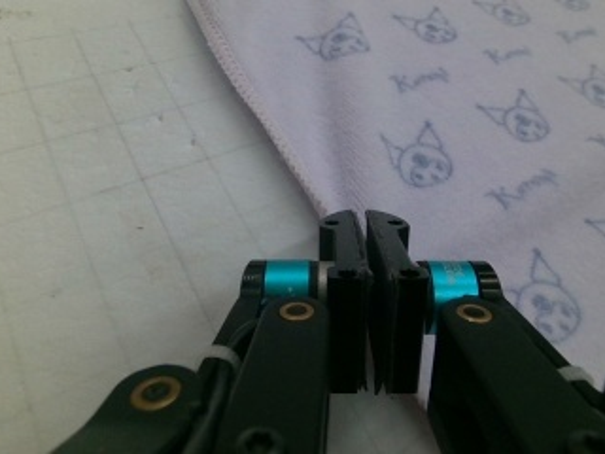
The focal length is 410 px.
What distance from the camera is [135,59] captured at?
0.484 ft

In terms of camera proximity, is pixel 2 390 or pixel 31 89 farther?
pixel 31 89

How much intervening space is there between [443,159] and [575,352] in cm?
7.3

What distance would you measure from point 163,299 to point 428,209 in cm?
8.4

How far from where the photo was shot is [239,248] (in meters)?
0.114

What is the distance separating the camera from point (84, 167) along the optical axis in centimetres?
12.1

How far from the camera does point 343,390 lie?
0.263 feet

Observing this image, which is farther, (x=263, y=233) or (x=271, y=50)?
(x=271, y=50)

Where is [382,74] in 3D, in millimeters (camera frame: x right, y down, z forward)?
(33, -62, 166)

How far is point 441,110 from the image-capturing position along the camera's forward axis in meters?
0.160

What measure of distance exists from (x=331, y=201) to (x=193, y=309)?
0.049 meters

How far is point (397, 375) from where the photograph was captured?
7.7 cm

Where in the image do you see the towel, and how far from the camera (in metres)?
(507, 123), 0.162 metres

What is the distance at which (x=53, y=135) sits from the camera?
0.410 feet

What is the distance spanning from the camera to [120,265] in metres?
0.107

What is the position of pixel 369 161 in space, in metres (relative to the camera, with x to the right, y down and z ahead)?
(0.023, -0.022, 0.139)

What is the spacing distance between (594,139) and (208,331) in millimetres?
170

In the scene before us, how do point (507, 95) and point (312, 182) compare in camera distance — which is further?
point (507, 95)
